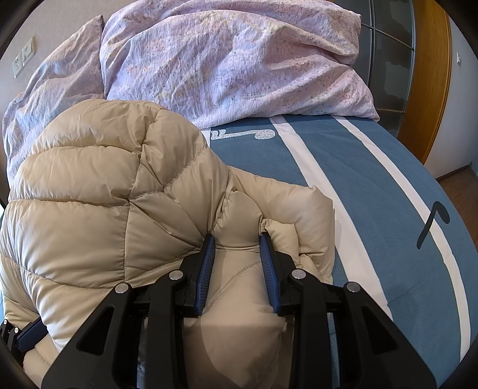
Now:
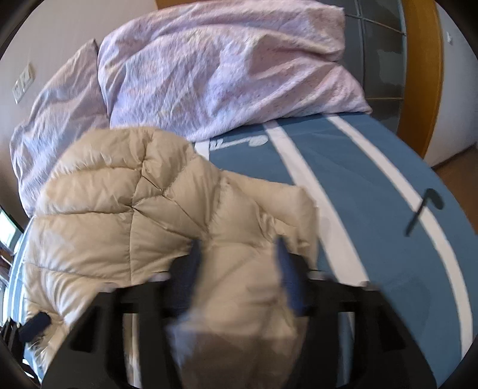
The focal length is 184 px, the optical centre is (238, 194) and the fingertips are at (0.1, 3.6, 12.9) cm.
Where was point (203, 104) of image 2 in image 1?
[209, 90]
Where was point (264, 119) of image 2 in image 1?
[271, 113]
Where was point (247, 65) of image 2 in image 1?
[262, 54]
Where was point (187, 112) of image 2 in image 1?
[190, 96]
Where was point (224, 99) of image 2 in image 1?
[232, 87]
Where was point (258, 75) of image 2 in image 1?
[272, 66]
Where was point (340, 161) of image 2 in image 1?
[351, 165]
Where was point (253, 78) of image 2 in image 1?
[266, 68]
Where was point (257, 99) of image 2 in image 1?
[267, 91]
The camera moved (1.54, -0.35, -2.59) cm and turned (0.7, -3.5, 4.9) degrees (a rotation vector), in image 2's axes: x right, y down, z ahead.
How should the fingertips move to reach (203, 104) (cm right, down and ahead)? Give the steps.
Match in image 1: (209, 90)
Lens distortion: too large to triangulate
Estimated depth ~ 29.4 cm
Right of the camera ~ -6.2 cm
Down from the camera ~ -15.9 cm
From the fingertips = (right, down, depth) - fingertips = (-6.2, -15.9, 29.4) - (0.1, 3.6, 12.9) = (-6.3, -19.5, 16.5) cm
Is that point where the fingertips would close? no
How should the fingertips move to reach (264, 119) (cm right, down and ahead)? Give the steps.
Match in image 1: (271, 113)
Lens distortion: too large to triangulate
Estimated depth ~ 30.9 cm
Right of the camera ~ 4.6 cm
Down from the camera ~ -13.5 cm
From the fingertips = (right, down, depth) - fingertips = (4.6, -13.5, 30.9) - (0.1, 3.6, 12.9) = (4.5, -17.1, 18.0) cm
Is that point where the fingertips would close? no
